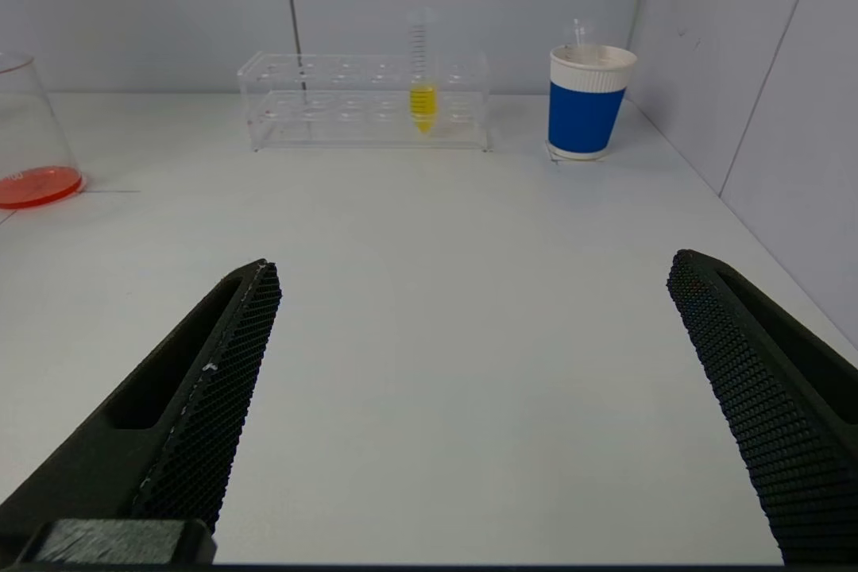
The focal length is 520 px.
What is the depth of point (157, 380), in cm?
8.8
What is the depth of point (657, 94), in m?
0.572
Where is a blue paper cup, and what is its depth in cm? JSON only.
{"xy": [591, 68], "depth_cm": 44.1}
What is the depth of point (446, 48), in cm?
63.1
